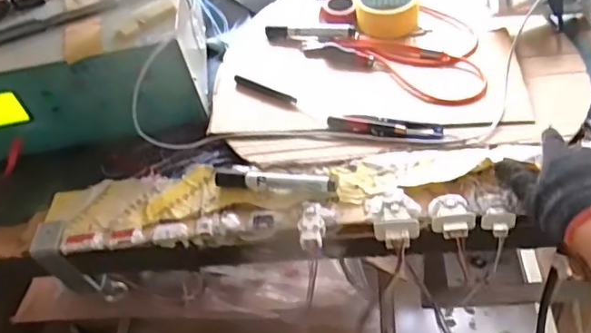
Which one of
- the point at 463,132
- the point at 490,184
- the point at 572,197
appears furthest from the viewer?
the point at 463,132

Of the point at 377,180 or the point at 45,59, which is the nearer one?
the point at 377,180

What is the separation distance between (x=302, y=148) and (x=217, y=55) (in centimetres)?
26.7

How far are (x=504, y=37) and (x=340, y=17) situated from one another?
9.24 inches

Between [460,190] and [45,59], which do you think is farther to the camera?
[45,59]

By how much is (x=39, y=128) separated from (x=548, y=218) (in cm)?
59.8

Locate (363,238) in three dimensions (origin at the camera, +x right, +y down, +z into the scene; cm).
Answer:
(7.2, 7.5, 55.8)

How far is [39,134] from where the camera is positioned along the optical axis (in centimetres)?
71.2

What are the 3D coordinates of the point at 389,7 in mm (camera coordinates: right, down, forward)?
(138, -228, 782)

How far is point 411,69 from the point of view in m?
0.704

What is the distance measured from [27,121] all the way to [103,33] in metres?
0.147

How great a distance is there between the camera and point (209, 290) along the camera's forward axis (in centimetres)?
90.6

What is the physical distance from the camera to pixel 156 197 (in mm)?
611

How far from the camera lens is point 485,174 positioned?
0.540 metres

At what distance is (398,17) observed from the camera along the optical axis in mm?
778

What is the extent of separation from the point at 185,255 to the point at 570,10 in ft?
1.988

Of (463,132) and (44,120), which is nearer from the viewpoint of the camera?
(463,132)

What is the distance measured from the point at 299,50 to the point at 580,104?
376 millimetres

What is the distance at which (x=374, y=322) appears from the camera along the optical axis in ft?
3.443

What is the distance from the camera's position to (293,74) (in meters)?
0.723

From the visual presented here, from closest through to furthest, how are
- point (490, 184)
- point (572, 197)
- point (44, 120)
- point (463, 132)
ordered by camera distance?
point (572, 197)
point (490, 184)
point (463, 132)
point (44, 120)

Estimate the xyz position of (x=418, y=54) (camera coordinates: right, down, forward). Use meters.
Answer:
(0.168, -0.150, 0.724)

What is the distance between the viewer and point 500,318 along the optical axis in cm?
122.7
